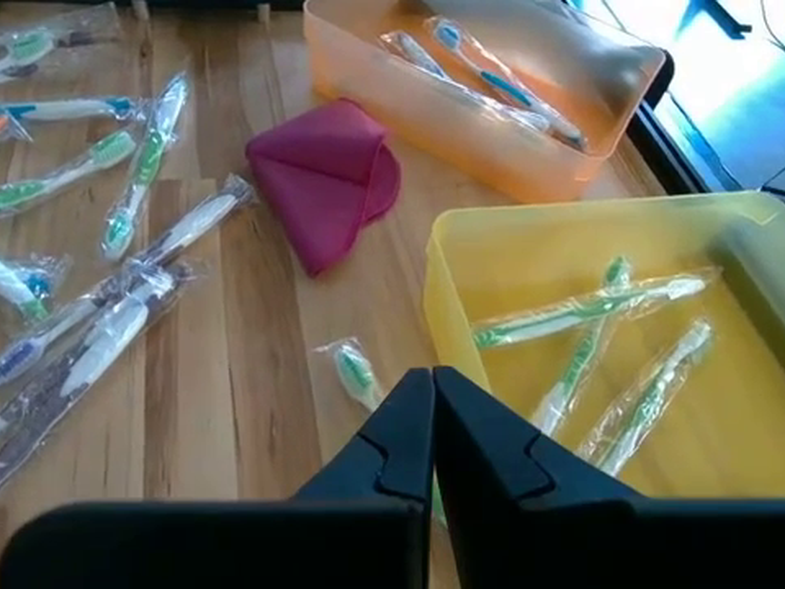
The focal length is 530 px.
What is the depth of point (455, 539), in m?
0.085
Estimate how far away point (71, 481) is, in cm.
25.0
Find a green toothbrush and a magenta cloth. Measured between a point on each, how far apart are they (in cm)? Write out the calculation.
Green toothbrush: at (553, 408), depth: about 30.4 cm
Magenta cloth: at (324, 166), depth: about 37.3 cm
Gap across the image: about 20.9 cm
Depth gap = 37.3 - 30.4 = 6.9 cm
Total distance = sqrt(gap across the image^2 + depth gap^2) = sqrt(20.9^2 + 6.9^2) = 22.0 cm
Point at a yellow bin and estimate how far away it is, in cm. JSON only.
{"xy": [779, 426], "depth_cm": 32.8}
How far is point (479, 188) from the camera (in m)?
0.409
